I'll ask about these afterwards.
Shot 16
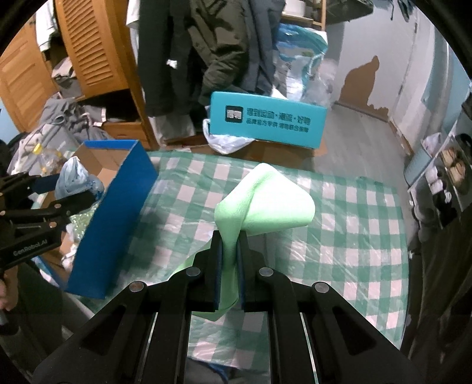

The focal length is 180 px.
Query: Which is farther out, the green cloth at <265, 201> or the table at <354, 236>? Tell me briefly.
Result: Probably the table.
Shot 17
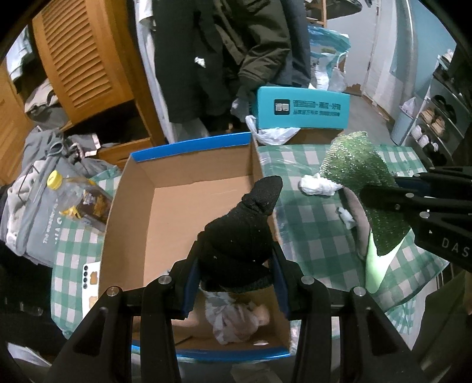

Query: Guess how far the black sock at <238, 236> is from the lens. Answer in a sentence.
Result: Its depth is about 9.6cm.
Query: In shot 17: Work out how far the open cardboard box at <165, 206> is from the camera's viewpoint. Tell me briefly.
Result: About 34.8cm.
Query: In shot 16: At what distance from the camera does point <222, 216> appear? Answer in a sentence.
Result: Its depth is about 12.3cm.
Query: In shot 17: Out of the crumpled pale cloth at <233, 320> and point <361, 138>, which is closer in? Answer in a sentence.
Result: Point <361, 138> sits closer.
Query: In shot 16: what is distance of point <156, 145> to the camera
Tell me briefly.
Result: 95.7cm from the camera.
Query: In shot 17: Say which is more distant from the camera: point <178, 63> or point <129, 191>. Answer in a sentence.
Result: That's point <178, 63>.
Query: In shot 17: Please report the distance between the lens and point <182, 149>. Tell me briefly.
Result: 29.2cm.
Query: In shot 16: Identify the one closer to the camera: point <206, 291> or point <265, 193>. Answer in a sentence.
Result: Point <206, 291> is nearer the lens.
